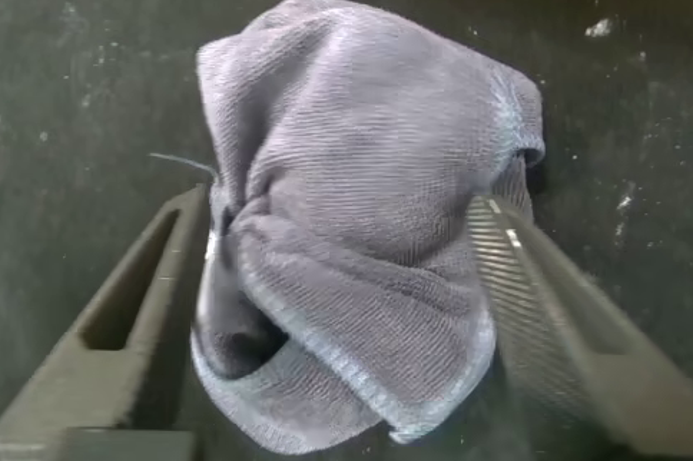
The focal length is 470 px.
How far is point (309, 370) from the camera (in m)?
0.132
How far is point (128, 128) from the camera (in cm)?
24.0
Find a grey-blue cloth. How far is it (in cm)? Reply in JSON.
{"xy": [374, 123], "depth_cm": 12.0}
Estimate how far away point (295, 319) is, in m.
0.121
